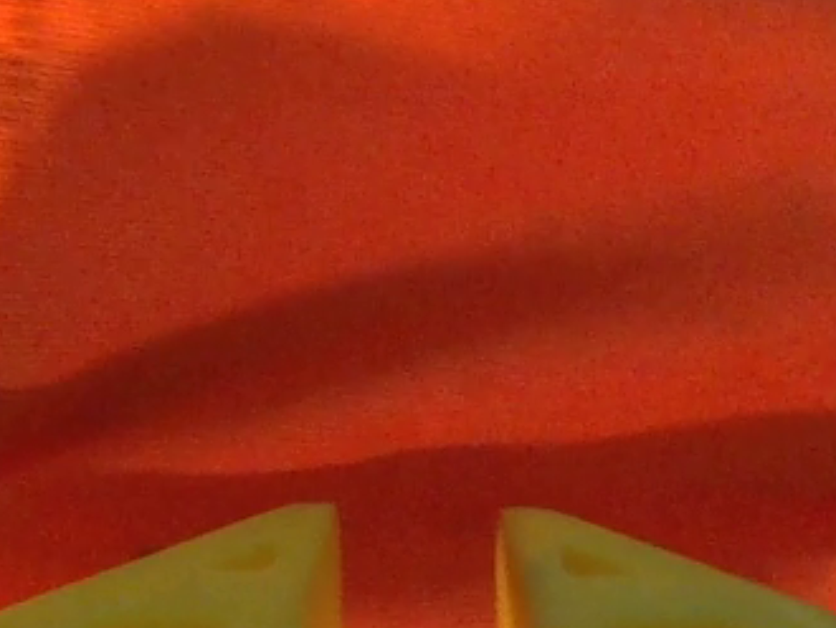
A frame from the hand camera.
how far is the orange cloth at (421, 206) in front of gripper along the direction its pointing
Measure in mm. Answer: 84
